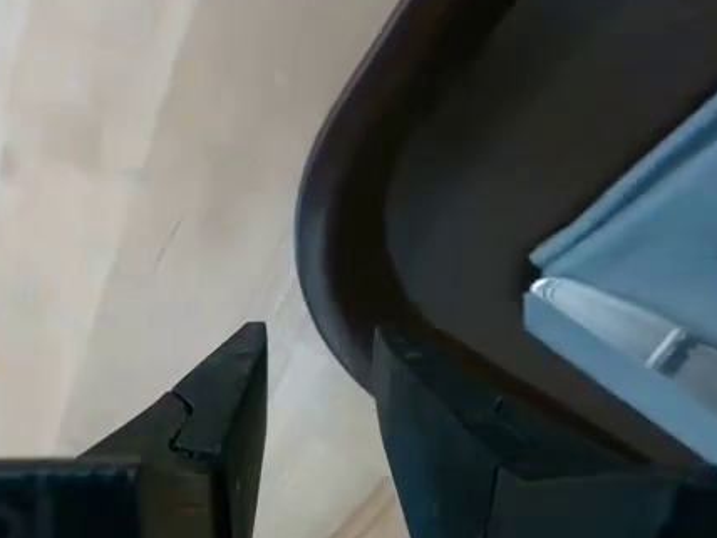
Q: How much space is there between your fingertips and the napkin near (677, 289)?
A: 105 millimetres
